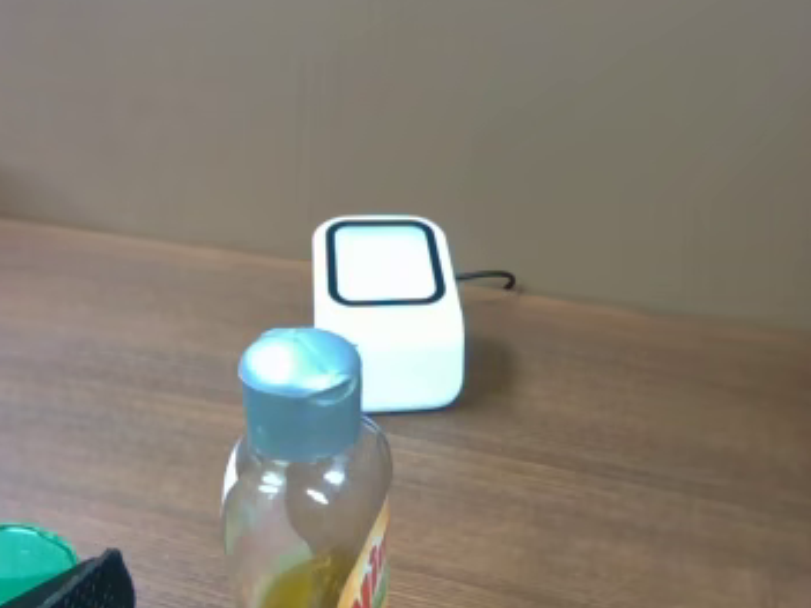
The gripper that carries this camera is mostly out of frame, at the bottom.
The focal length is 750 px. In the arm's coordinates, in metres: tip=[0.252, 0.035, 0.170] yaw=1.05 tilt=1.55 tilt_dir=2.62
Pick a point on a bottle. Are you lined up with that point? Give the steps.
Bottle: pixel (308, 495)
Spot straight below the gripper: below the image
Error right in the image ≈ -0.046 m
Error up in the image ≈ 0.087 m
Image right, in the arm's axes = (cos(yaw), sin(yaw)) = (cos(1.05), sin(1.05)) = (0.498, 0.867)
Image up, in the arm's axes = (-sin(yaw), cos(yaw)) = (-0.867, 0.498)
Move = error right × image right + error up × image up = -0.046 × (0.498, 0.867) + 0.087 × (-0.867, 0.498) = (-0.098, 0.003) m
New position = tip + move = (0.252, 0.035) + (-0.098, 0.003) = (0.154, 0.038) m
Distance to move = √((-0.098)² + 0.003²) = 0.098 m
Lined up (within 0.02 m)? 0.098 ≥ 0.02, so no
